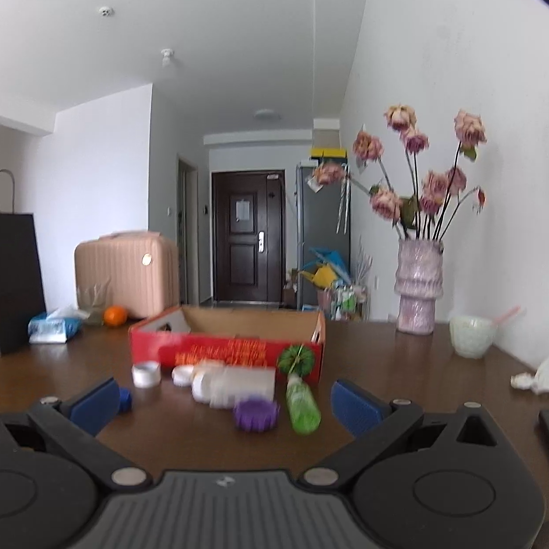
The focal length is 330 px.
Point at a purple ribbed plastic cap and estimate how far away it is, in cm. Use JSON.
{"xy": [256, 413], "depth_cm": 36.3}
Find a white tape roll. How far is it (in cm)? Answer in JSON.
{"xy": [146, 374], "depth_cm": 48.3}
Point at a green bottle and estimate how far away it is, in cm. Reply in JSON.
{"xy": [305, 416], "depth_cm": 34.9}
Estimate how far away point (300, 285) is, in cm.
339.1
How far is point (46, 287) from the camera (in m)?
3.450
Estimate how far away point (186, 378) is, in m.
0.491
